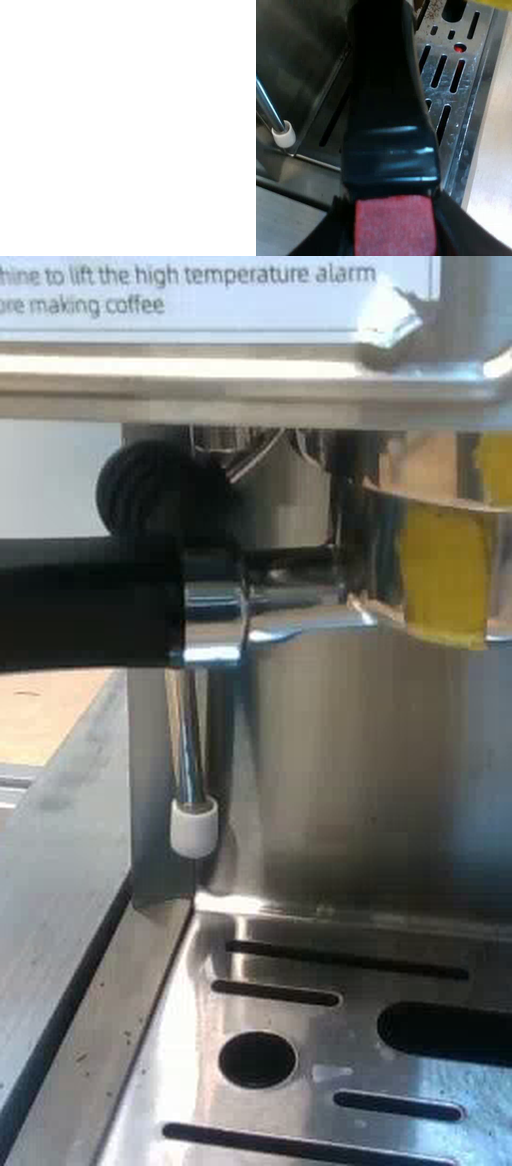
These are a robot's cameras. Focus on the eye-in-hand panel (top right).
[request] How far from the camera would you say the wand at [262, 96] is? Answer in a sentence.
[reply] The distance from the camera to the wand at [262, 96] comes out to 16.4 centimetres.
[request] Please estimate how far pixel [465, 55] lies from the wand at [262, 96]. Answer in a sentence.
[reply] The actual distance between pixel [465, 55] and the wand at [262, 96] is close to 18.5 centimetres.
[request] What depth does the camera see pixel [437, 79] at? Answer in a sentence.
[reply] The estimated depth of pixel [437, 79] from the camera is 27.4 centimetres.
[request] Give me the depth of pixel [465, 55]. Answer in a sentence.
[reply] Seen from the camera, pixel [465, 55] lies at a depth of 28.5 centimetres.
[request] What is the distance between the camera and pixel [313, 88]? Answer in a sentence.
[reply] The camera is separated from pixel [313, 88] by 24.7 centimetres.
